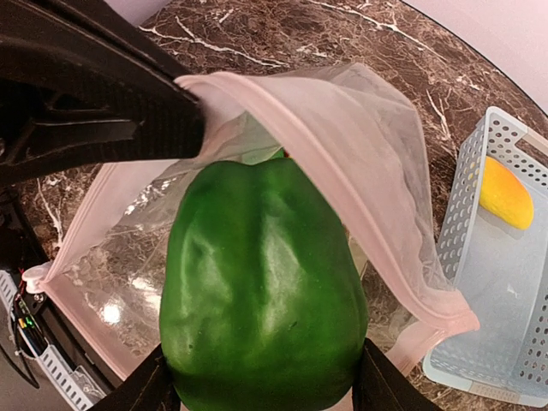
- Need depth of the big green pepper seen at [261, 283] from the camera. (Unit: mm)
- 72 millimeters
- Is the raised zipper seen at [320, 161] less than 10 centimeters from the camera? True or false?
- true
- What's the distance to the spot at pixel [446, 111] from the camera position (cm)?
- 34.3 centimeters
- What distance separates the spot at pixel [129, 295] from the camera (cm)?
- 31.0 centimeters
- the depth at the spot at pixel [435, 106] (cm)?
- 34.5 centimeters
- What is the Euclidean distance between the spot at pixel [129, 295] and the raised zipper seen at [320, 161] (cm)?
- 33.3 centimeters
